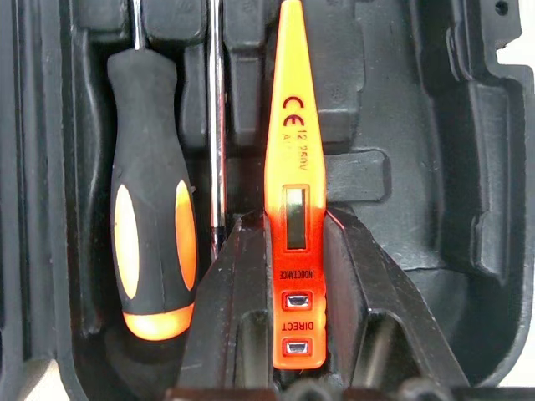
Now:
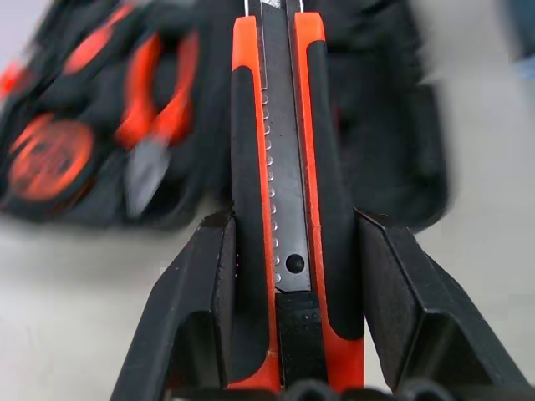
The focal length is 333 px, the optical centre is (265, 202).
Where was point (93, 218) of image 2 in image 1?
out of view
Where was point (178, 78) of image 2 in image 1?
out of view
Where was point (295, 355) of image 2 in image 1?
moved
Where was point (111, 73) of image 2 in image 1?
out of view
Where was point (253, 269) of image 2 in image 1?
moved
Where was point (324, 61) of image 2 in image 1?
moved
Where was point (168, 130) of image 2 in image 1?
out of view
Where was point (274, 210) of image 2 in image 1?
moved
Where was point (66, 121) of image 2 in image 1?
out of view
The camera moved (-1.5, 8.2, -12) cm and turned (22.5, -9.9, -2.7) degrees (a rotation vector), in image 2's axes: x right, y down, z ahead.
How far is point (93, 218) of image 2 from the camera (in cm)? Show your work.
In image 1: out of view, so can't triangulate
Estimated depth ≈ 18.5 cm
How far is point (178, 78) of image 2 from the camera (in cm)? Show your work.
In image 1: out of view, so can't triangulate
Estimated depth ≈ 23.3 cm
